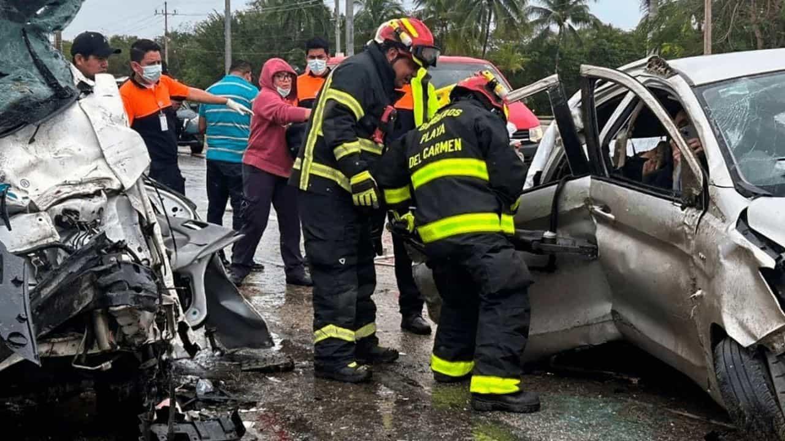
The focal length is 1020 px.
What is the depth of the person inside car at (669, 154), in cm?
472.3
